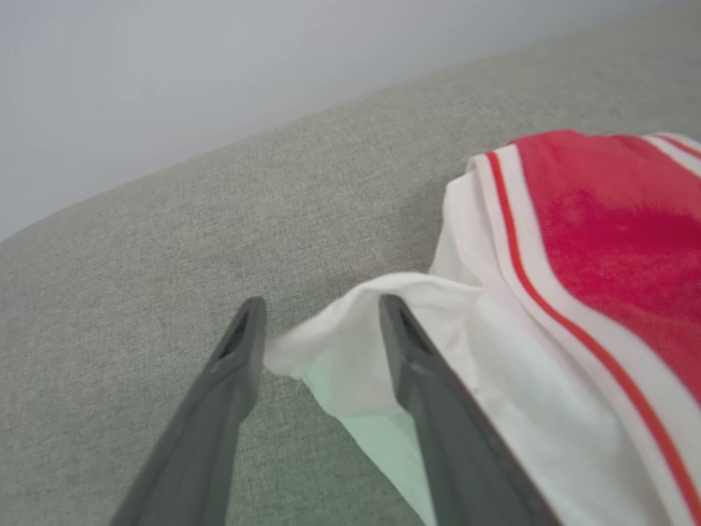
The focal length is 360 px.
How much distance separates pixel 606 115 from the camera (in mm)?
214

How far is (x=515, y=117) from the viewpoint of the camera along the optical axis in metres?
0.223

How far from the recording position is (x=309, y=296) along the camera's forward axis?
195 mm

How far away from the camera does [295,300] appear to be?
196 mm

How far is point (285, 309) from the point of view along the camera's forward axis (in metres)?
0.196

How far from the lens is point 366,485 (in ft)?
0.501
